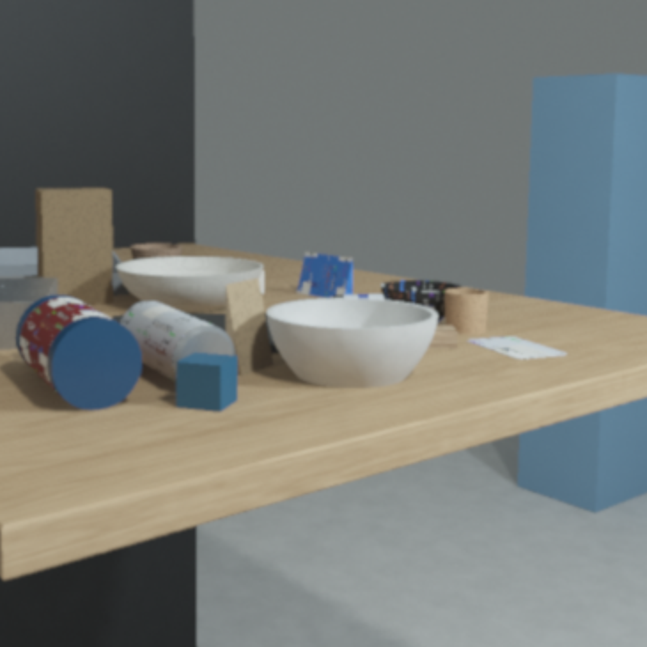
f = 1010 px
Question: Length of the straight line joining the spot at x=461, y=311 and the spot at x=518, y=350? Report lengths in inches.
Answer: 3.5 in

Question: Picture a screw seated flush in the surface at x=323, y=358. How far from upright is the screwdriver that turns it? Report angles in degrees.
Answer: 64°

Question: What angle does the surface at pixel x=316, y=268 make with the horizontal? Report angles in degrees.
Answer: 73°

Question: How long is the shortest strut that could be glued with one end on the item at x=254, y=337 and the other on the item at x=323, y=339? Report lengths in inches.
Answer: 0.5 in

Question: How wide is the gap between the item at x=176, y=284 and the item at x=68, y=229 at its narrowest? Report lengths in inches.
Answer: 0.4 in

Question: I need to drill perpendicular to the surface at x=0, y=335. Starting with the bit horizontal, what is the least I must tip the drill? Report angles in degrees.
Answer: 0°

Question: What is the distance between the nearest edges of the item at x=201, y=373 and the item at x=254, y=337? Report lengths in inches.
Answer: 2.9 in

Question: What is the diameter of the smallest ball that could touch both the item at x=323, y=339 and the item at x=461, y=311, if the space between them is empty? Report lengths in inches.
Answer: 5.6 in

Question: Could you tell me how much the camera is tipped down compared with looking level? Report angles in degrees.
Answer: 11°

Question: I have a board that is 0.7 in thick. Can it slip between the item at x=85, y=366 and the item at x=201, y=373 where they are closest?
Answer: Yes

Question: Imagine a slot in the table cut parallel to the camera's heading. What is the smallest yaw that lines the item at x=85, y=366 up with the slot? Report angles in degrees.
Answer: 29°

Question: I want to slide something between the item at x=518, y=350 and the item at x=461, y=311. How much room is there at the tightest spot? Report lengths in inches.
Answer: 1.0 in

